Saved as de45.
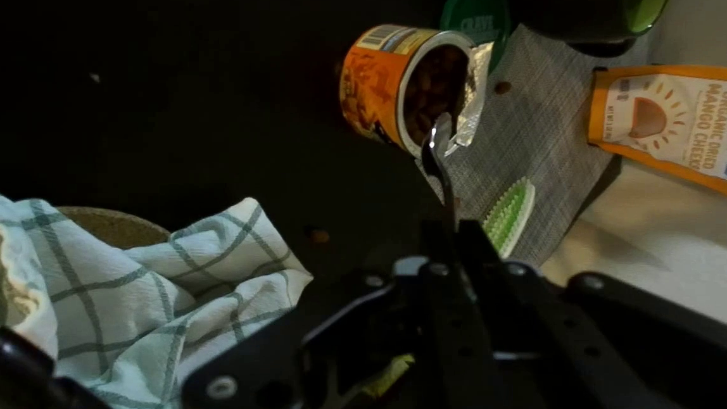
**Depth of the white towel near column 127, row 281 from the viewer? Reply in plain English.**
The white towel near column 127, row 281 sits 23.2 centimetres from the camera.

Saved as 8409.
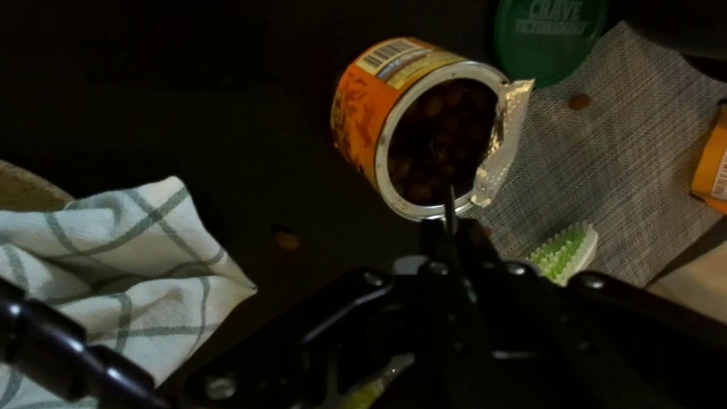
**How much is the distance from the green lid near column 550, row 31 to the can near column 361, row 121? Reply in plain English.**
The distance of the green lid near column 550, row 31 from the can near column 361, row 121 is about 16.0 centimetres.

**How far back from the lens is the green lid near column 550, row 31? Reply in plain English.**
The distance from the camera to the green lid near column 550, row 31 comes out to 29.3 centimetres.

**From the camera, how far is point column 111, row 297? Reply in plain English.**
The camera is separated from point column 111, row 297 by 20.9 centimetres.

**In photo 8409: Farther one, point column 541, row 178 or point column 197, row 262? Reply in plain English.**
Comparing point column 541, row 178 with point column 197, row 262, the object at greater depth is point column 541, row 178.

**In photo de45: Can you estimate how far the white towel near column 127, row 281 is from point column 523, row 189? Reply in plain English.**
Between point column 523, row 189 and the white towel near column 127, row 281, the distance is 38.9 centimetres.

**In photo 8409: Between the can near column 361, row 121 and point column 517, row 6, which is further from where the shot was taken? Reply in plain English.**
Of point column 517, row 6 and the can near column 361, row 121, the camera is farther from point column 517, row 6.

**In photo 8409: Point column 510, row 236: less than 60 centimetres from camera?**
Yes

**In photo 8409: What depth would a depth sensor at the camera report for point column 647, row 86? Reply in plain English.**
Point column 647, row 86 sits 36.5 centimetres from the camera.

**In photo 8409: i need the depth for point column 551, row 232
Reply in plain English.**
Seen from the camera, point column 551, row 232 lies at a depth of 40.4 centimetres.

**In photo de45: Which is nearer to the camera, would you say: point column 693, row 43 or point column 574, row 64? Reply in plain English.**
Between point column 693, row 43 and point column 574, row 64, the lens is nearest to point column 574, row 64.

